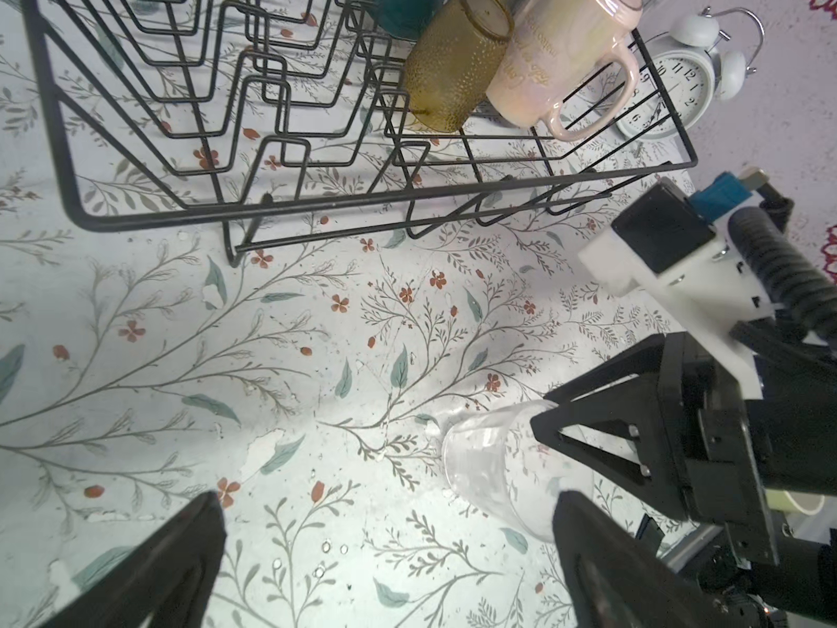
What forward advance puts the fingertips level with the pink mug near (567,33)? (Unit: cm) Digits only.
28.7

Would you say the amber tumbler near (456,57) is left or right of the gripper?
right

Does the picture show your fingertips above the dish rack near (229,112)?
no

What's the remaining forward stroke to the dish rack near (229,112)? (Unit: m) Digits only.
0.228

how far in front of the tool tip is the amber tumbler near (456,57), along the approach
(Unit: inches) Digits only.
10.2

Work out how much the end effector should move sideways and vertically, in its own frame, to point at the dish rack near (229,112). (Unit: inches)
left: 4.9 / up: 3.7

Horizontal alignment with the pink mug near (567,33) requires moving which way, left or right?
right

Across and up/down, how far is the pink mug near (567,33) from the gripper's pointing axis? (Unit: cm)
right: 13.8 / up: 14.8

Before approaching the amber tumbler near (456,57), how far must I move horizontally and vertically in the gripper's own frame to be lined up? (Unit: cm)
right: 4.4 / up: 12.8

